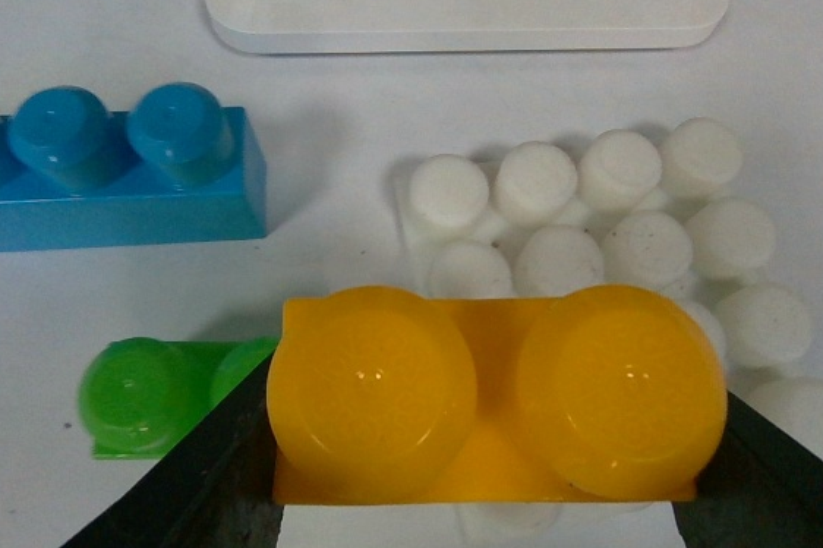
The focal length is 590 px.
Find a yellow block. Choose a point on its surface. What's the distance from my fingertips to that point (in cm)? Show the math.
Where the fingertips would meet: at (475, 372), depth ≈ 10.2 cm
Yellow block: at (498, 397), depth ≈ 8.4 cm
Ahead = object depth − fingertip depth = 8.4 − 10.2 = -1.8 cm
Right of the fingertips ≈ 0.2 cm
Down from the fingertips ≈ 0.0 cm
Distance = √(ahead² + right² + down²) = √((-1.8)² + 0.2² + 0.0²) = 1.8 cm
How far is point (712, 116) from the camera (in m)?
0.250
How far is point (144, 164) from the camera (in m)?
0.174
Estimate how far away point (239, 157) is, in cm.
17.8
